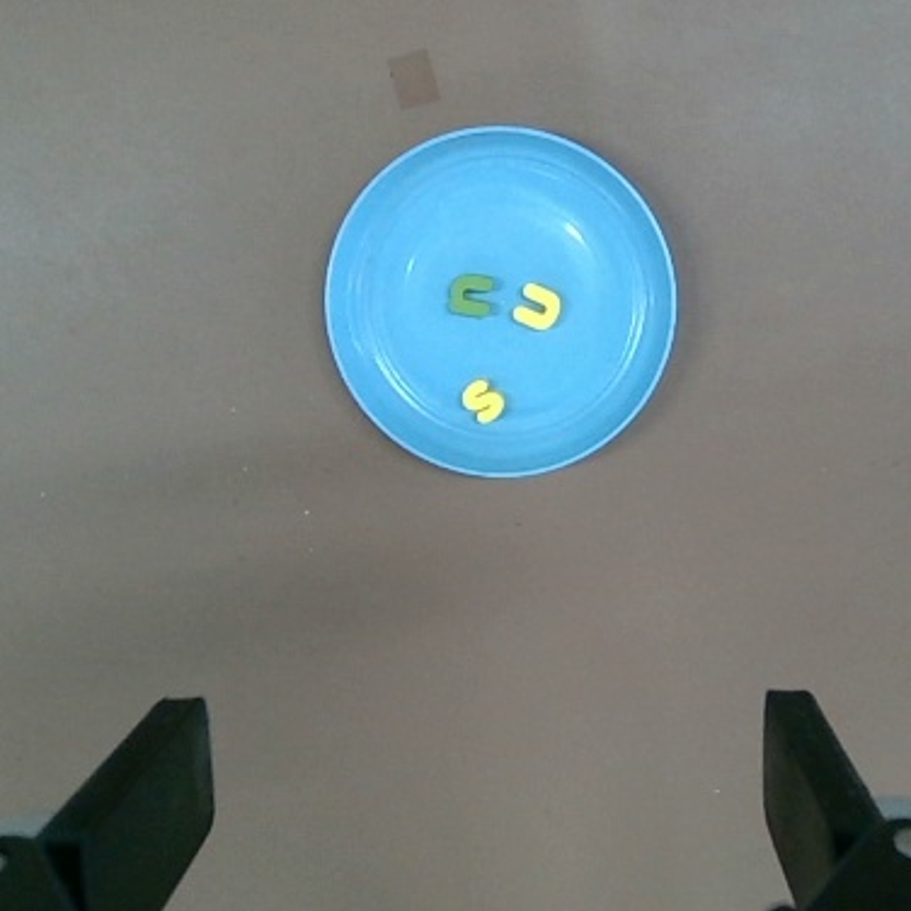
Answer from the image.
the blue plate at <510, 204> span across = 19.8 cm
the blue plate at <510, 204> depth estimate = 54.0 cm
